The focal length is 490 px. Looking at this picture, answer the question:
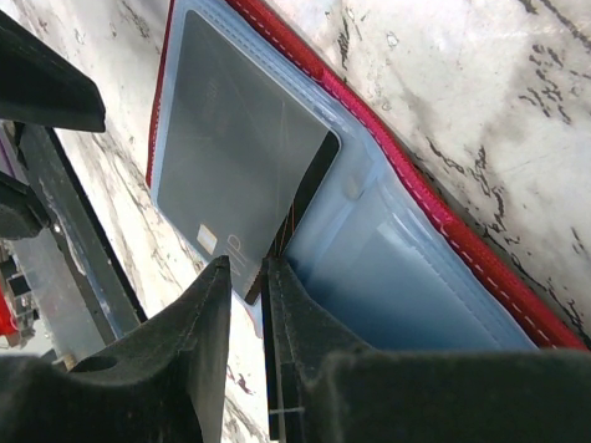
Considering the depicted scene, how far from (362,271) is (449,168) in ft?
0.105

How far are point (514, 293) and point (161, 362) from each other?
62 millimetres

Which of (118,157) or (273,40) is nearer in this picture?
(273,40)

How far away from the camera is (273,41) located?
116mm

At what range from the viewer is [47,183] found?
1.280 feet

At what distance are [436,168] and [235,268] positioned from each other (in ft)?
0.279

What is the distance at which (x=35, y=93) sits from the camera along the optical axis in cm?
13.1

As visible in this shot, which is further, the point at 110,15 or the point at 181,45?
the point at 110,15

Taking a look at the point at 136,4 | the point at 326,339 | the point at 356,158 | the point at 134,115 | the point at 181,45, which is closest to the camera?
the point at 326,339

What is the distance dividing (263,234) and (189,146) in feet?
0.124

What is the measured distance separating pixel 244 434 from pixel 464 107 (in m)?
0.204

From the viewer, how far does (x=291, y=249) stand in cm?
13.5

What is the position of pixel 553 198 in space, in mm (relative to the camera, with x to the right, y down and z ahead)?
(43, -4, 83)

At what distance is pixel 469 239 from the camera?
93mm

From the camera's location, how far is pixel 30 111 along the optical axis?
5.34 inches

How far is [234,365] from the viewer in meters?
0.217

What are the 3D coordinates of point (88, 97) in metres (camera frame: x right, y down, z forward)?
(-0.058, -0.035, 0.132)

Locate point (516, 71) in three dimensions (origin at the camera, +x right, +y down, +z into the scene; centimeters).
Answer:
(3.6, -2.4, 8.0)

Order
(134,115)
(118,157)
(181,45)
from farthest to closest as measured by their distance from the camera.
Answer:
(118,157)
(134,115)
(181,45)

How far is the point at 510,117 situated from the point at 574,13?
0.018 meters

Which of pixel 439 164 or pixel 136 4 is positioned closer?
pixel 439 164

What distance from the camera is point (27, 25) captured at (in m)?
0.285

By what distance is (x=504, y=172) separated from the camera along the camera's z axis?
88 mm
